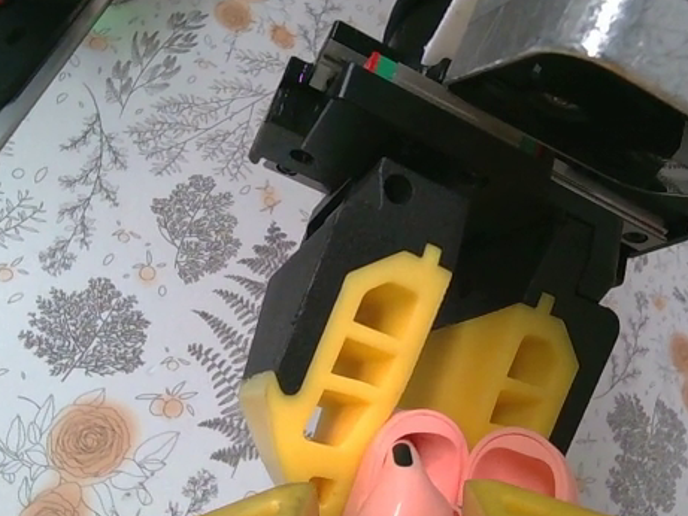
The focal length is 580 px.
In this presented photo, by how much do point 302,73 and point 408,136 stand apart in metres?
0.031

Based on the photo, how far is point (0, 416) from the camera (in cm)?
29.6

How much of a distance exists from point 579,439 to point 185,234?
1.055ft

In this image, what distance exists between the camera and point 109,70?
1.306 feet

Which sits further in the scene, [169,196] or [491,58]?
[169,196]

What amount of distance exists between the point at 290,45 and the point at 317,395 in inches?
16.11

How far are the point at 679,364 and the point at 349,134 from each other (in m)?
0.502

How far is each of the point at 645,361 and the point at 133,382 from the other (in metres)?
0.412

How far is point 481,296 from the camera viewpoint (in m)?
0.133

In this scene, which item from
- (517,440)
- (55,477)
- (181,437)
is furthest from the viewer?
(181,437)

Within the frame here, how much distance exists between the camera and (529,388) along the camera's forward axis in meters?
0.118

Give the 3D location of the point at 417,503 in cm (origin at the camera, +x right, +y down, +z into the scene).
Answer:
(1.2, 4.2, 9.6)

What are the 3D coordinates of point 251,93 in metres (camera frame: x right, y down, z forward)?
(-0.067, -0.120, 0.435)

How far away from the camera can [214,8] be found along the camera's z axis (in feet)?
1.488

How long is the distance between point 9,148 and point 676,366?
539 millimetres

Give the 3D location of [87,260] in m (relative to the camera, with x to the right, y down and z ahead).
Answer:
(-0.146, 0.002, 0.343)

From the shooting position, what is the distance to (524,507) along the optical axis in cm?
7.7

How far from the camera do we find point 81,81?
0.387m

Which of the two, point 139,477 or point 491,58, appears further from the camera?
point 139,477

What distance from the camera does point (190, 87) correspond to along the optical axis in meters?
0.417

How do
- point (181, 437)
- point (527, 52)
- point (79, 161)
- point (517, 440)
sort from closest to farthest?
point (527, 52), point (517, 440), point (181, 437), point (79, 161)

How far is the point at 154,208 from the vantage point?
1.220 ft

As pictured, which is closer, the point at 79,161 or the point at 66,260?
the point at 66,260
